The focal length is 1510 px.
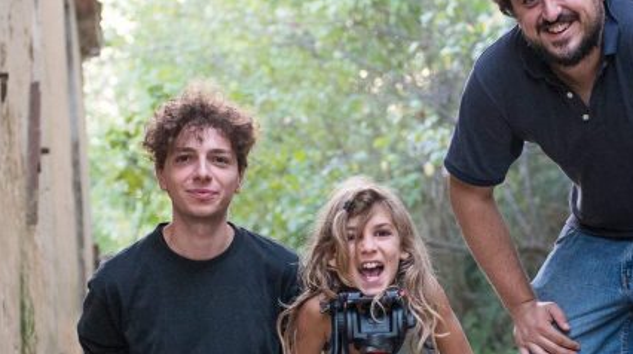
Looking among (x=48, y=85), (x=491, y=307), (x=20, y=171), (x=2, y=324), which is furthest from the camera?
(x=491, y=307)

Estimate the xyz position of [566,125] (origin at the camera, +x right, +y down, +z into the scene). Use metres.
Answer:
(0.67, -0.14, 4.09)

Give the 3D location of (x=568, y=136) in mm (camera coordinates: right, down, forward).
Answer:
(678, -109, 4092)

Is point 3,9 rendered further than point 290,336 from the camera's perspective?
Yes

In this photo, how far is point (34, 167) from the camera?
852 cm

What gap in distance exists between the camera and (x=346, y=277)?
151 inches

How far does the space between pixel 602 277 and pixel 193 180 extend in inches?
46.2

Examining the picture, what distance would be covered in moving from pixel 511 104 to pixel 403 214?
50 centimetres

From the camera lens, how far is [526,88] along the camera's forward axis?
4.13 meters

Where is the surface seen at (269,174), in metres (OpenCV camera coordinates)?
(-0.51, -0.02, 16.58)

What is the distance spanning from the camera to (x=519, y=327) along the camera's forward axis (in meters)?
4.35

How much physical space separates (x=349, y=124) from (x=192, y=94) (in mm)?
12571

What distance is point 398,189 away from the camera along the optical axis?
1480 centimetres

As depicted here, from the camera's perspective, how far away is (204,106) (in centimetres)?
409

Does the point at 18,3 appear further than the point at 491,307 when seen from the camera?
No

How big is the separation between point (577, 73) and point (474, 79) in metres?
0.30

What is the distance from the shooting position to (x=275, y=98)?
55.5 ft

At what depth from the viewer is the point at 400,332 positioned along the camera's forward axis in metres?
3.66

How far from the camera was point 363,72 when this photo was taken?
16.2m

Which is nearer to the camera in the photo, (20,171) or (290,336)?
(290,336)

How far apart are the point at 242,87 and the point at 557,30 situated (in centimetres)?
1386

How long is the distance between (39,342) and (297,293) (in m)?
4.65

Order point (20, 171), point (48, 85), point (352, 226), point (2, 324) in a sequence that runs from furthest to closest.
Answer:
1. point (48, 85)
2. point (20, 171)
3. point (2, 324)
4. point (352, 226)
